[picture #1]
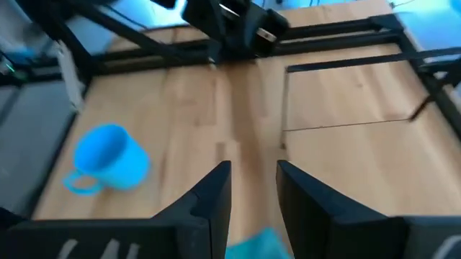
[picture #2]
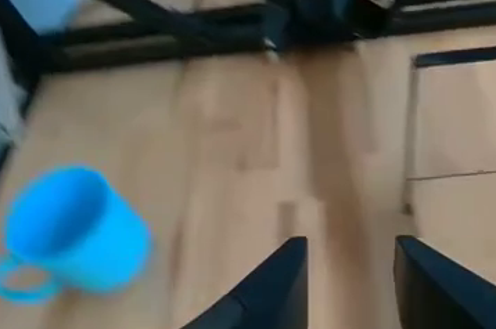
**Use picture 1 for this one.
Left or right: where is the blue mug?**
left

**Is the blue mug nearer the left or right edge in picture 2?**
left

